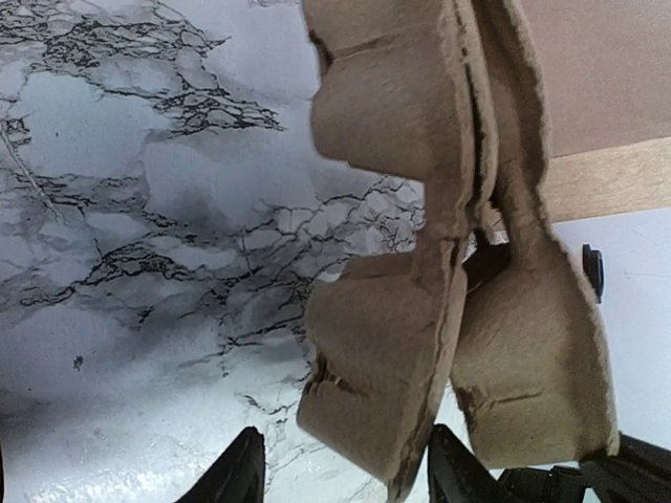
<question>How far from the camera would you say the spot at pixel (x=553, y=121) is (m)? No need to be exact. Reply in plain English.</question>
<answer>The distance from the camera to the spot at pixel (x=553, y=121) is 0.23 meters.</answer>
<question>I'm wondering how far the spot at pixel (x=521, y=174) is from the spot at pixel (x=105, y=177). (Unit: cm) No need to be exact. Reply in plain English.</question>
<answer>A string stretched from the spot at pixel (x=105, y=177) to the spot at pixel (x=521, y=174) would measure 14 centimeters.</answer>
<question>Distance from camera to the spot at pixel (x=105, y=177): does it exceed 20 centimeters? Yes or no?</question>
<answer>no</answer>
